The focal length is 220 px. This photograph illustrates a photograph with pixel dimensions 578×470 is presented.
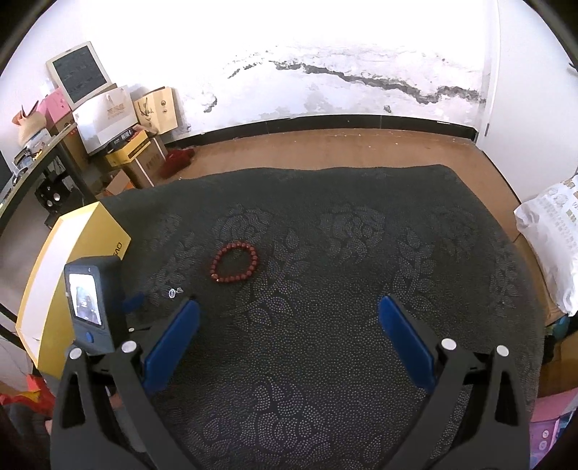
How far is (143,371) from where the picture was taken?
51 mm

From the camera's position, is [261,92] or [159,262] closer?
[159,262]

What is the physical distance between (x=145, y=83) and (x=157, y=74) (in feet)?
0.465

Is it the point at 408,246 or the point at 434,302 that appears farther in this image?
the point at 408,246

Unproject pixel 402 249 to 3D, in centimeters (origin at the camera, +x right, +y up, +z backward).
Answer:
(14.4, -1.5, -25.8)

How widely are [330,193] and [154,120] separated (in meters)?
1.562

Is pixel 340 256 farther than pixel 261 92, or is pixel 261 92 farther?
pixel 261 92

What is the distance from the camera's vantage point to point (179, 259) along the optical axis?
1.002ft

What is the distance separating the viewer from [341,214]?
0.310 meters

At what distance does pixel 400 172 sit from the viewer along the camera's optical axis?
1.146 ft

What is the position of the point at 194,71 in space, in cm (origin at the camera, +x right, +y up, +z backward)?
(-64.6, 112.4, -107.3)

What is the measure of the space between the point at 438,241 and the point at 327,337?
195 millimetres

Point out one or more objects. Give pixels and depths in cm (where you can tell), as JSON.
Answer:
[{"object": "bracelet", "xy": [235, 262]}, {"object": "pendant", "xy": [174, 292], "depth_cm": 27.1}, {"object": "cloth", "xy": [361, 253], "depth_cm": 26.5}, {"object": "white sack", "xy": [553, 246]}, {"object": "box", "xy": [72, 250]}]

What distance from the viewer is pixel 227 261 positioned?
0.290 meters

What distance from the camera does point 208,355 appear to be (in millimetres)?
213

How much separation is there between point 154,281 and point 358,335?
29.3 centimetres

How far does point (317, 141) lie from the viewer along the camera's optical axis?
1.306 metres

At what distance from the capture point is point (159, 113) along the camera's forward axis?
1.180 m
